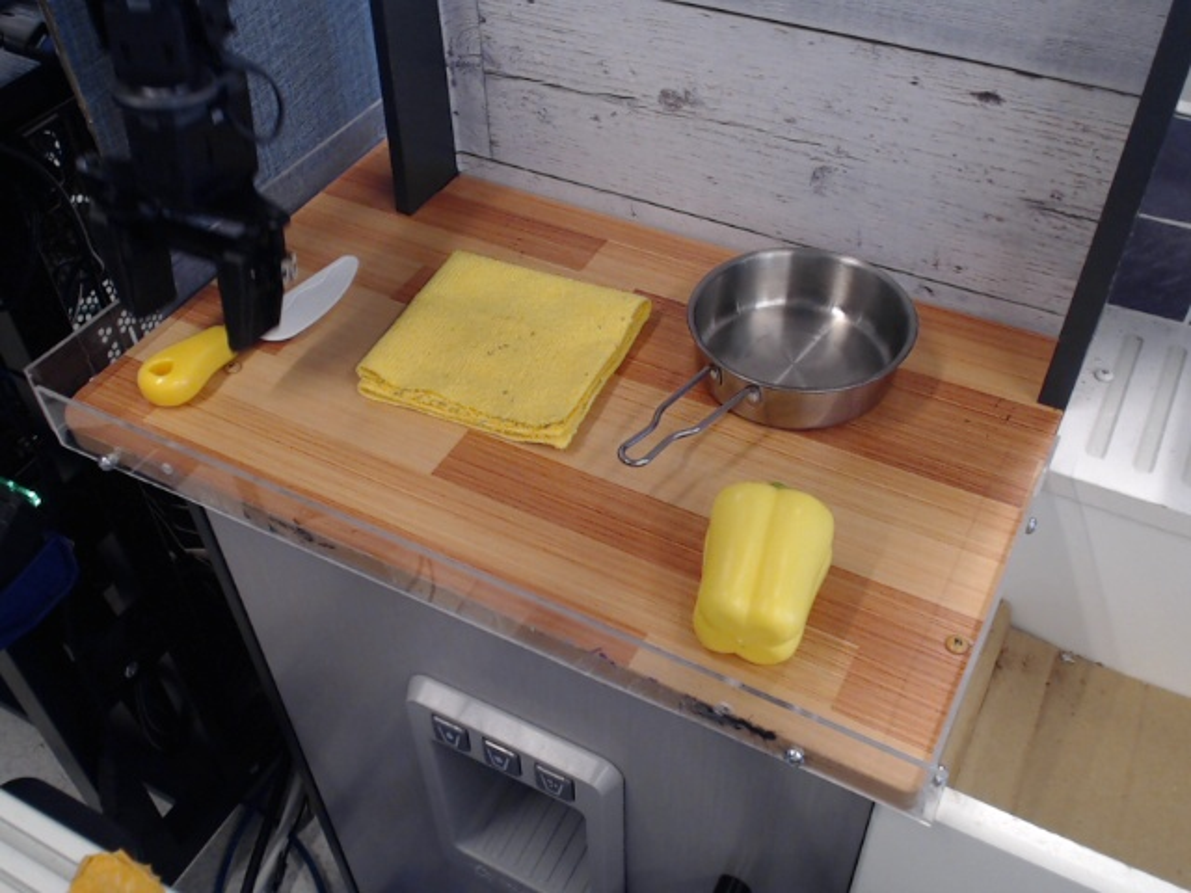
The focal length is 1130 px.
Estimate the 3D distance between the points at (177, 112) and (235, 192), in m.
0.04
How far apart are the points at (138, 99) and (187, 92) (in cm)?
1.8
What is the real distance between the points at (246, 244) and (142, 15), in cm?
9.3
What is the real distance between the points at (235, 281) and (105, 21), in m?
0.11
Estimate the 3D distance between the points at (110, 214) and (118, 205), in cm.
0.5
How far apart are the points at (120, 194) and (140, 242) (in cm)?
2.3
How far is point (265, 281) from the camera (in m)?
0.47
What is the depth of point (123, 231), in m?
0.48
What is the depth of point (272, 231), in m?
0.46
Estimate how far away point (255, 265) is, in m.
0.47
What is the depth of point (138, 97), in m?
0.43
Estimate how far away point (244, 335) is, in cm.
48.4
